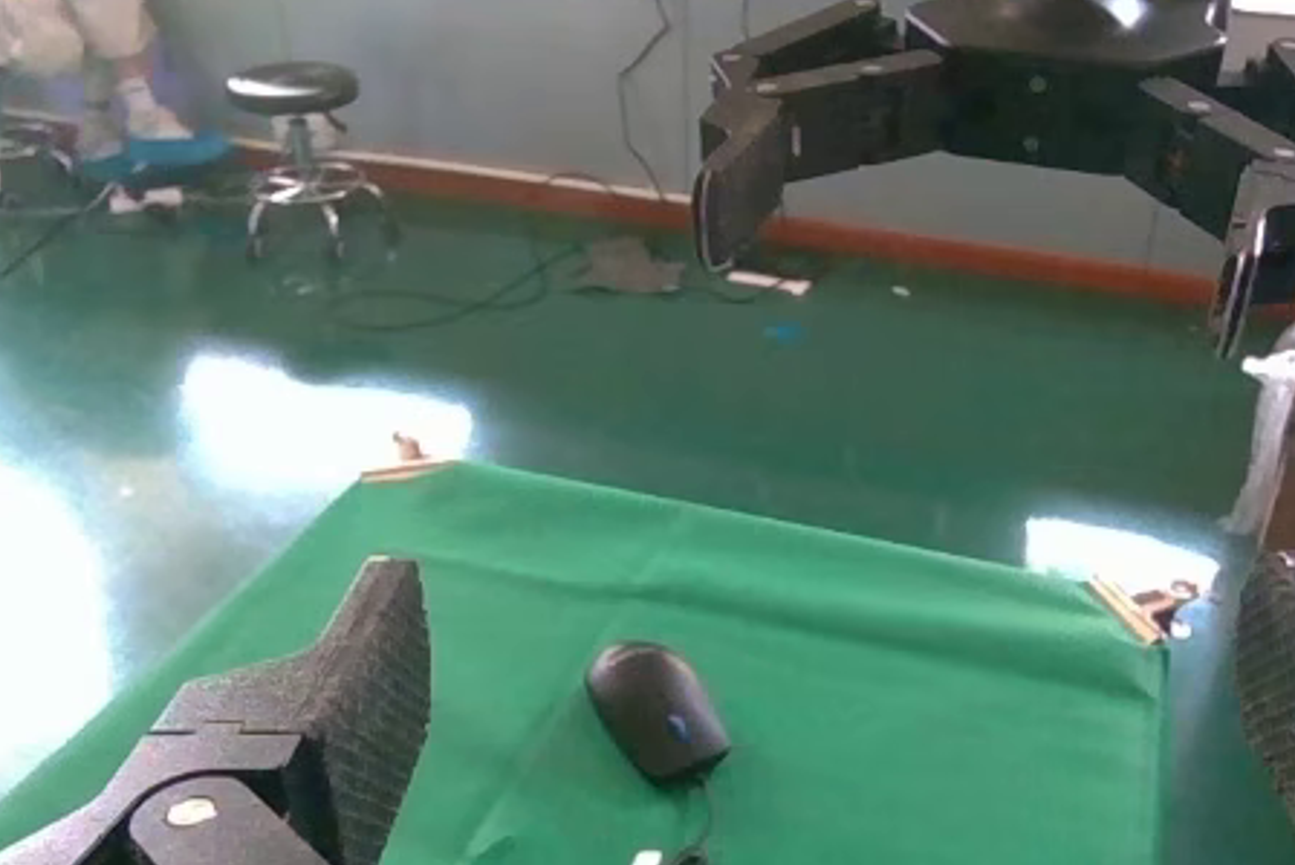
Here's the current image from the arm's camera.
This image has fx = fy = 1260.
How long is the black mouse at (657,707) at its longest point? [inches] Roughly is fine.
Around 4 in
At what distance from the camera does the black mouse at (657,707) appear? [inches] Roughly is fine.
Around 27 in
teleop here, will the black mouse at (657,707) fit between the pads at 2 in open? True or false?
False
